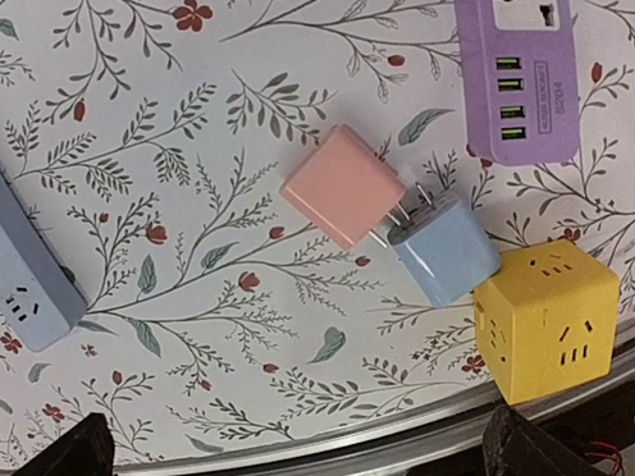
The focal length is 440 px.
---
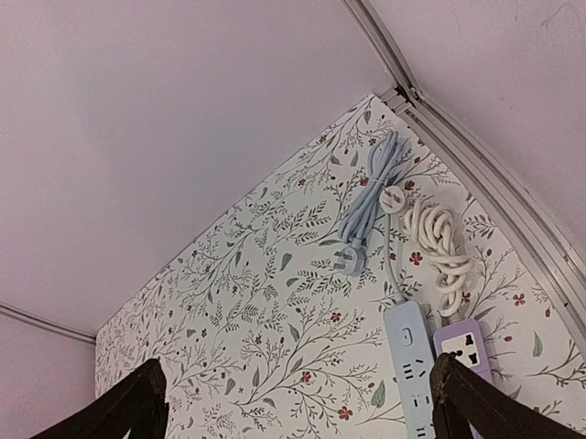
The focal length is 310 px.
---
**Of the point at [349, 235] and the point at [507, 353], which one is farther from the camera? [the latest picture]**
the point at [349, 235]

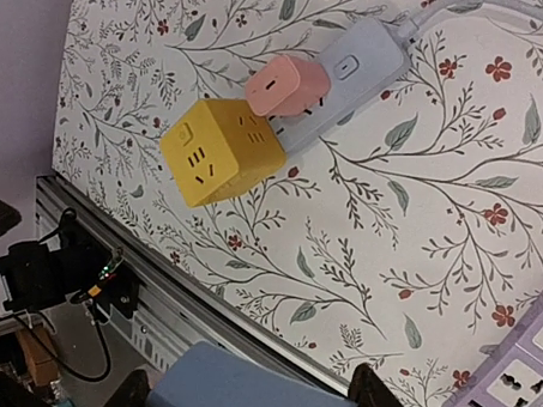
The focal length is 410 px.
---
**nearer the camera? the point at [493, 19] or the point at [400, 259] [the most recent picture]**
the point at [493, 19]

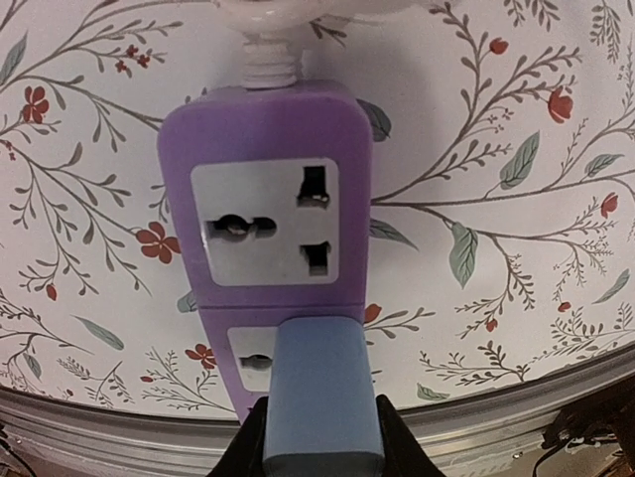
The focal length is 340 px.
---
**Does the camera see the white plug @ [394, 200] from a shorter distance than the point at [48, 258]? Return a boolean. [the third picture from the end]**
true

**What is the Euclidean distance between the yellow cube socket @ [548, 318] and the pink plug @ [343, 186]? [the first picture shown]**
11.0 centimetres

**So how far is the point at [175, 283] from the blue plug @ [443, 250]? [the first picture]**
14.3 centimetres

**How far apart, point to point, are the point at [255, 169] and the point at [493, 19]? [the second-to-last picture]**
19.2 centimetres

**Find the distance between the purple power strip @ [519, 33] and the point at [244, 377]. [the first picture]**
23.5 centimetres

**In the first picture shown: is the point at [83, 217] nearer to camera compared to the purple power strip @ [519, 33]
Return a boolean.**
false

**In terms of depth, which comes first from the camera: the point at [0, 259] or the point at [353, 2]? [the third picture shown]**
the point at [353, 2]

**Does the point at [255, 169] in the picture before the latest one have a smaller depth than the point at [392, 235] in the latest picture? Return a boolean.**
false

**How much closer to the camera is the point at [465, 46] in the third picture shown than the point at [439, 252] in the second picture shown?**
6.4 centimetres

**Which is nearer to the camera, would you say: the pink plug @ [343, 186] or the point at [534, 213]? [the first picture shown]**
the pink plug @ [343, 186]

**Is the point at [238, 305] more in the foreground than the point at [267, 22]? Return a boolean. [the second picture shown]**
false

